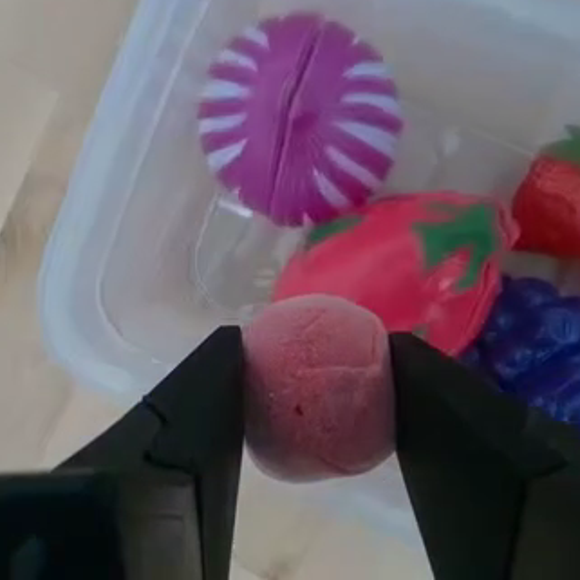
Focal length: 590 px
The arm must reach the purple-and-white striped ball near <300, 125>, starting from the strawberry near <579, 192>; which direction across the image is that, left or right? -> left
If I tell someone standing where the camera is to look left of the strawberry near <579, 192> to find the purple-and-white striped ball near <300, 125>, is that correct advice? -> yes
